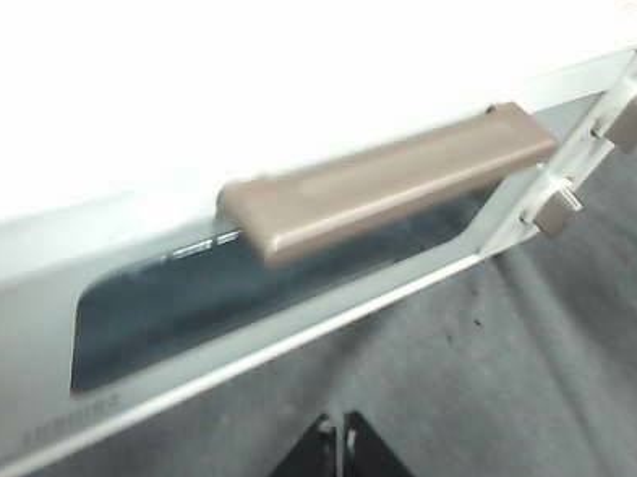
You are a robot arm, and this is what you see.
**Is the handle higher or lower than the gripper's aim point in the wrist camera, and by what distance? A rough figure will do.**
Moving 1 centimetre up aligns it.

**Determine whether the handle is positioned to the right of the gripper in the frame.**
Yes

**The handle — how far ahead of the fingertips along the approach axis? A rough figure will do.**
Around 12 centimetres forward.

